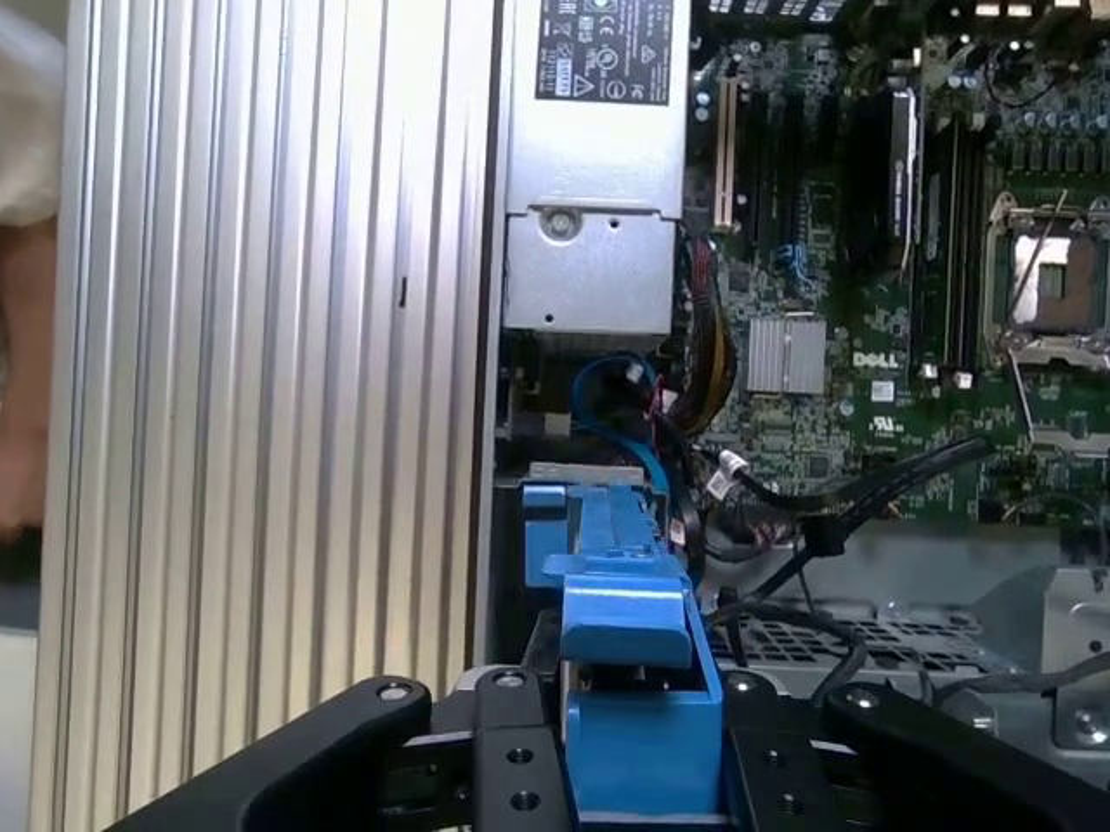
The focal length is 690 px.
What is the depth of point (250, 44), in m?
0.423
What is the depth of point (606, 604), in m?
0.115
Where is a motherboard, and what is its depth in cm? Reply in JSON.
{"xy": [904, 208], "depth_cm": 32.3}
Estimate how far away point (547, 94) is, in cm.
25.2
